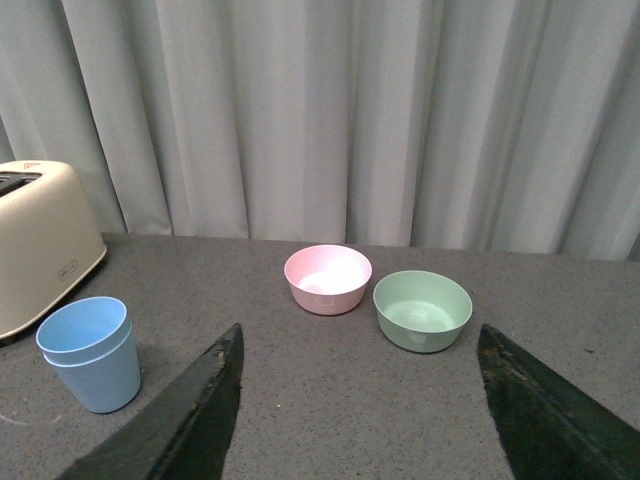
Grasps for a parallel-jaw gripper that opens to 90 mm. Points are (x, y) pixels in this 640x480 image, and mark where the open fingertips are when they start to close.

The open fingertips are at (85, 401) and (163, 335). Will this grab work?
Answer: No

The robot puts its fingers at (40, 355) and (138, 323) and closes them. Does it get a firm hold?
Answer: Yes

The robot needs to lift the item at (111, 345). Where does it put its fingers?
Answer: [[40, 367], [139, 326]]

